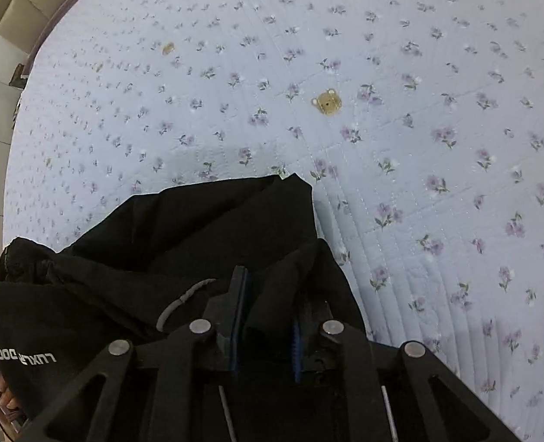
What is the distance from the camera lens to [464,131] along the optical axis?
0.149m

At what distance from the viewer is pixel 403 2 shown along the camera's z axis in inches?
6.64

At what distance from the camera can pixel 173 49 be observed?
0.274 m

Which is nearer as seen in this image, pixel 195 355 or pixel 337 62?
pixel 195 355

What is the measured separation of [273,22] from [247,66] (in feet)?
0.205

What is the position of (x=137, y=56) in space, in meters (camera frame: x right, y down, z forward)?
(-0.205, -0.249, 0.310)

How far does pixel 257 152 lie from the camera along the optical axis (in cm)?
20.9

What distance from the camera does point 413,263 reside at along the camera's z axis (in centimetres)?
15.8

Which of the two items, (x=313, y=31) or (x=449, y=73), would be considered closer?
(x=449, y=73)

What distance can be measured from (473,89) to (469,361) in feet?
0.666

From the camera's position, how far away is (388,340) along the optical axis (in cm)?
15.5

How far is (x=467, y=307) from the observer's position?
13.8 centimetres

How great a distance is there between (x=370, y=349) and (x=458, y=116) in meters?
0.178

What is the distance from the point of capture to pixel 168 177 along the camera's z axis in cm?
24.4

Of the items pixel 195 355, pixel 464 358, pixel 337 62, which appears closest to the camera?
pixel 195 355

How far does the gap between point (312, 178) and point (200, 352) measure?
14.7 centimetres

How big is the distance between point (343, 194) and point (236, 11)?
0.844 feet

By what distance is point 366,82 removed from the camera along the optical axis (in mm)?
179

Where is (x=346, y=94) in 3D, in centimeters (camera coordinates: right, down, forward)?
(5.8, -9.7, 18.5)

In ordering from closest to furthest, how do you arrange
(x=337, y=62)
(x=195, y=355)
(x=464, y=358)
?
(x=195, y=355) → (x=464, y=358) → (x=337, y=62)

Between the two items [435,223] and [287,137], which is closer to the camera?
[435,223]

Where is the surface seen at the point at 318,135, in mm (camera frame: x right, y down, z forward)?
(35, -64, 191)

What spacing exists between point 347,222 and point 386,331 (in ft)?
0.265
